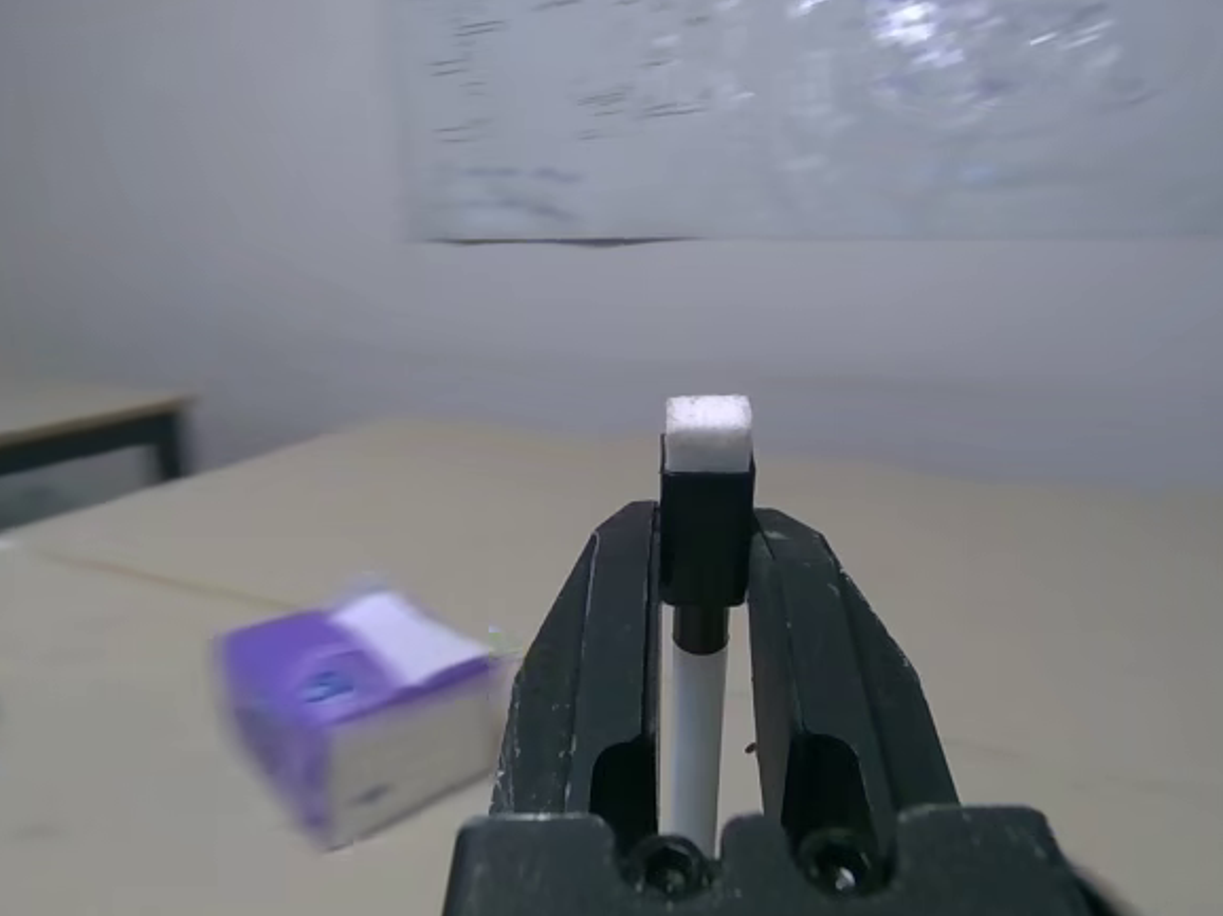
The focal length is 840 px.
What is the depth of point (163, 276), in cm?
171.6
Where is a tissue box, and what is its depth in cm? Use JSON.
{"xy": [362, 707], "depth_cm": 36.0}
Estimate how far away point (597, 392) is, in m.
1.385
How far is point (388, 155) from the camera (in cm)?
141.6
